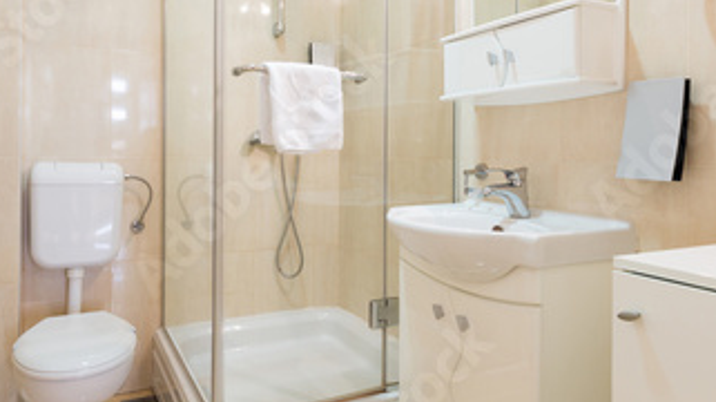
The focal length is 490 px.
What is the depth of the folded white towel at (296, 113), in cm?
163.9
